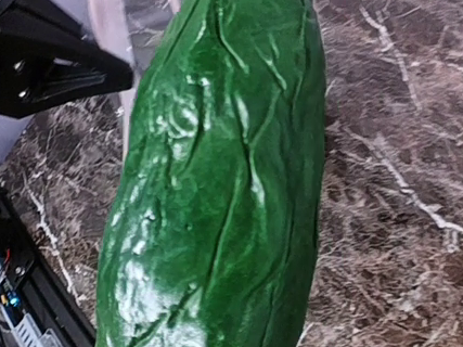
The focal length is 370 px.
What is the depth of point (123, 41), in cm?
18.5
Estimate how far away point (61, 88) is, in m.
0.20
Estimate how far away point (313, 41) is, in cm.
6.8
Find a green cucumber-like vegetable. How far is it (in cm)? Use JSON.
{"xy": [209, 249], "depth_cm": 5.8}
